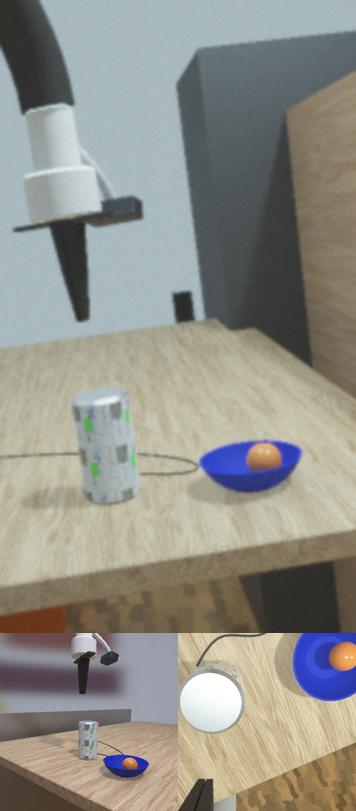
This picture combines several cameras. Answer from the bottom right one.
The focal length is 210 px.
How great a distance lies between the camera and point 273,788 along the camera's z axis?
1.457 m

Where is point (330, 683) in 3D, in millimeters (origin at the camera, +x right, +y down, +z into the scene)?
(97, -59, 321)

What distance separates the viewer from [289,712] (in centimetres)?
33.8

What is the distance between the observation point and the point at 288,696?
328mm

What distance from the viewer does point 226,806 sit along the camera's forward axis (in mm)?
635

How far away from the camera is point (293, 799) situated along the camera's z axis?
4.964 ft

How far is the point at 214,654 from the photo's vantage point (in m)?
0.288

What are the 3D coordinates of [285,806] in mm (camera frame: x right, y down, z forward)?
(122, 587, 1522)

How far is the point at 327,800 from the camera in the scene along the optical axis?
1.554 metres

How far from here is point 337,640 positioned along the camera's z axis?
0.998ft

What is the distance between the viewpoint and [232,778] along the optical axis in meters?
0.366
